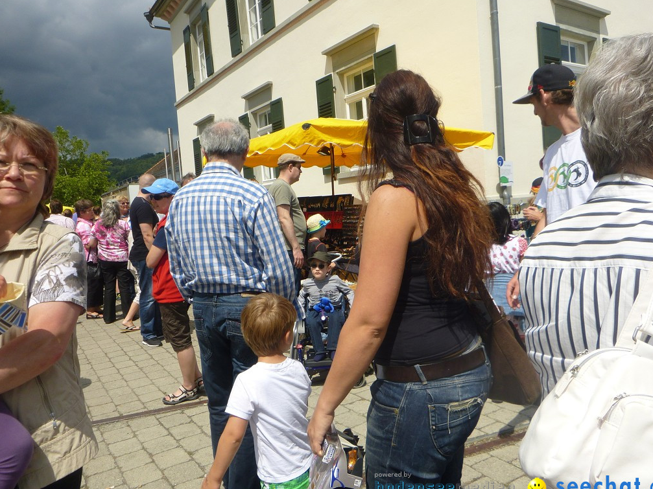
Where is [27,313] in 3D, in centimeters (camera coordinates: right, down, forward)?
(-87, 20, 147)

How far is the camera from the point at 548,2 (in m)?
8.13

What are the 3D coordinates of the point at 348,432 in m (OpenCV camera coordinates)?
(0.09, 0.78, 2.07)

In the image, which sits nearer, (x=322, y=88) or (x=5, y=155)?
(x=5, y=155)

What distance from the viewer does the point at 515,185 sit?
312 inches

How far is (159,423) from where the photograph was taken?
402 centimetres

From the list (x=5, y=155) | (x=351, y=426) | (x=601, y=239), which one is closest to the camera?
(x=601, y=239)

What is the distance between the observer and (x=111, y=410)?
445 cm

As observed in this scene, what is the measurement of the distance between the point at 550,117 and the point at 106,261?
6789 millimetres

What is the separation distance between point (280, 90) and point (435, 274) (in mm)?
10834

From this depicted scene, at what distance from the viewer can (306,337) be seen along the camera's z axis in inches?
183

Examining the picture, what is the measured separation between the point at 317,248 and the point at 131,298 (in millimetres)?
4542

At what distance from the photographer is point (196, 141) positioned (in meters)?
15.7

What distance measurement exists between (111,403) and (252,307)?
10.3 feet

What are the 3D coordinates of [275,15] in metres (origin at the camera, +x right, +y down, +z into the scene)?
(-1.19, -5.33, 11.62)

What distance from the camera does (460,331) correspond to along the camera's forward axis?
1.62 m

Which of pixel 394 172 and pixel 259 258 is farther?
pixel 259 258

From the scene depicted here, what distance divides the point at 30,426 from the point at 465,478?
2.31 m

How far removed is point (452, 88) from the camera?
7834 millimetres

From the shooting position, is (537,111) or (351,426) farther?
(351,426)

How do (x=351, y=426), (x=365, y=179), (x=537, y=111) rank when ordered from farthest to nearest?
1. (x=351, y=426)
2. (x=537, y=111)
3. (x=365, y=179)

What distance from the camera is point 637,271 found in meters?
0.97

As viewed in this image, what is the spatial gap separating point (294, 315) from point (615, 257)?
153 centimetres
